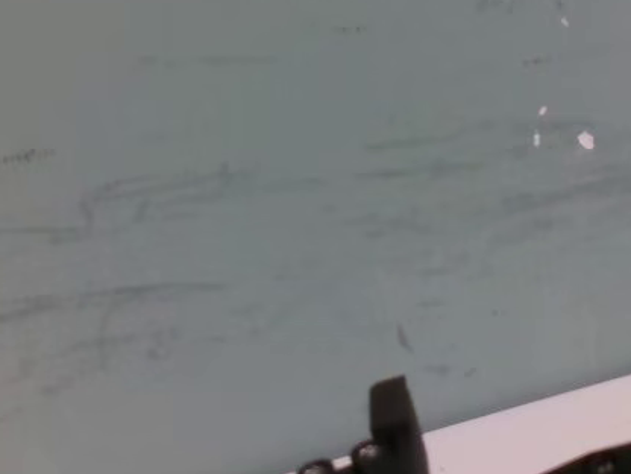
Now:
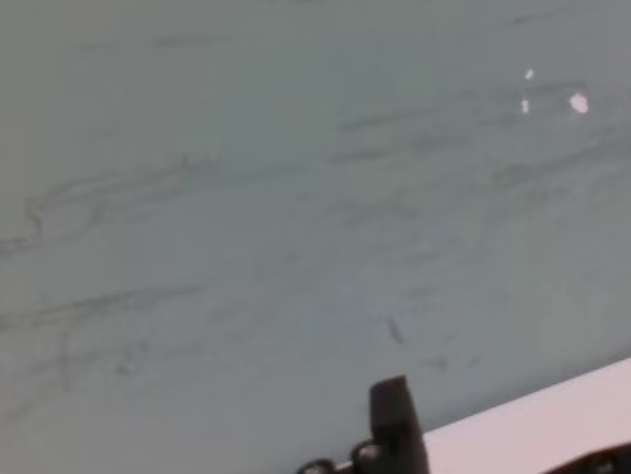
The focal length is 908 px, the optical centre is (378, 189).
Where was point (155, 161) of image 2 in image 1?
[198, 167]
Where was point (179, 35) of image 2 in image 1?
[229, 55]
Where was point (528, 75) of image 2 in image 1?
[541, 111]
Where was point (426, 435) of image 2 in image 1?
[426, 435]
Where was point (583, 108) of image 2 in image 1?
[589, 145]
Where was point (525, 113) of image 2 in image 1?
[536, 146]
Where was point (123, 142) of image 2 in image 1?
[171, 147]
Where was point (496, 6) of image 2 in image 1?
[516, 47]
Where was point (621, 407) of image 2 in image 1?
[605, 423]
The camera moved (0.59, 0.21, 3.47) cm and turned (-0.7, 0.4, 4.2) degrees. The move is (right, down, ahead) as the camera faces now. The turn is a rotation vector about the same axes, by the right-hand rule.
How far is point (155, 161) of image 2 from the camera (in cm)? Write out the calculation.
In image 1: (198, 167)
Lens distortion: small
Corrected for the turn = (198, 167) rotated by (0.7, -0.4, -4.2) degrees = (190, 169)
Parallax in x = 190 − 155 = 35 px
Pixels from centre = 190 − 378 = -188 px
Depth = (focal length × move right − pixels from centre × move ahead) / parallax = (908 × 0.59 − (-188) × 3.47) / 35 = (535.72 − (-652.36)) / 35 = 1188.08 / 35 = 33.9 cm
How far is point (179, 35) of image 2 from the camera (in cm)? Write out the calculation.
In image 1: (229, 55)
Lens distortion: small
Corrected for the turn = (229, 55) rotated by (0.7, -0.4, -4.2) degrees = (212, 55)
Parallax in x = 212 − 179 = 33 px
Pixels from centre = 212 − 378 = -166 px
Depth = (focal length × move right − pixels from centre × move ahead) / parallax = (908 × 0.59 − (-166) × 3.47) / 33 = (535.72 − (-576.02)) / 33 = 1111.74 / 33 = 33.7 cm
